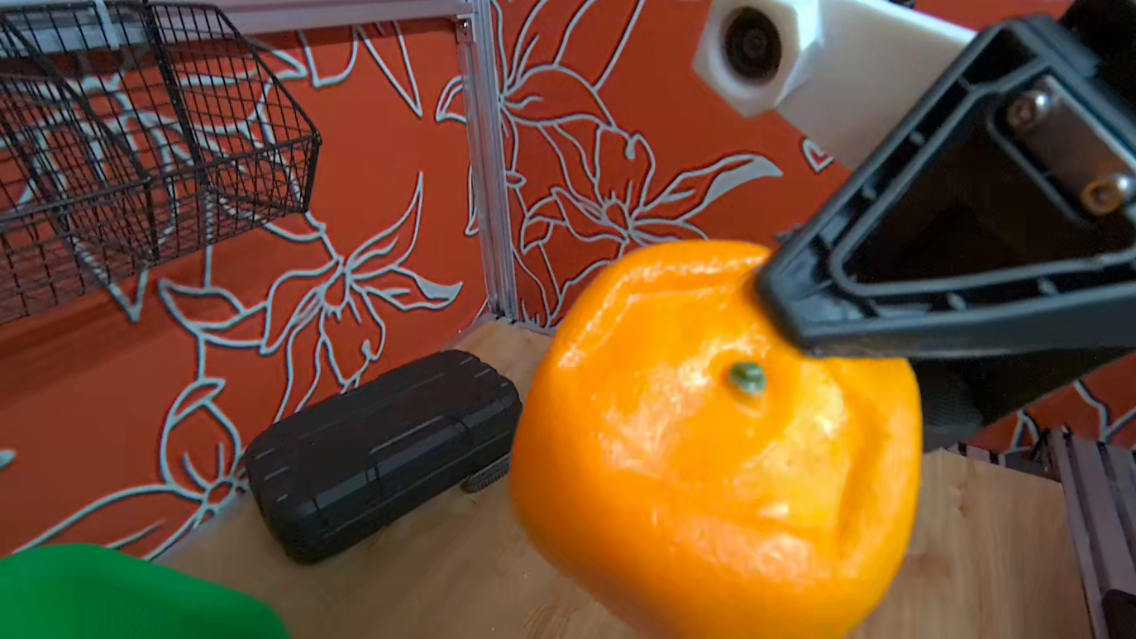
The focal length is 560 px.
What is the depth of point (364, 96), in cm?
60.6
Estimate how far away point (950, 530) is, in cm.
50.6
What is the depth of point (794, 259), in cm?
10.3
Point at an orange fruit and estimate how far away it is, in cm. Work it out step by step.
Pixel: (717, 460)
Edges: (559, 328), (888, 585)
Span in the image = √((888 - 559)² + (585 - 328)²) = 417 px
True span ≈ 6.5 cm
Distance = focal length · true span / span in the image = 560 · 6.5 / 417 = 8.7 cm
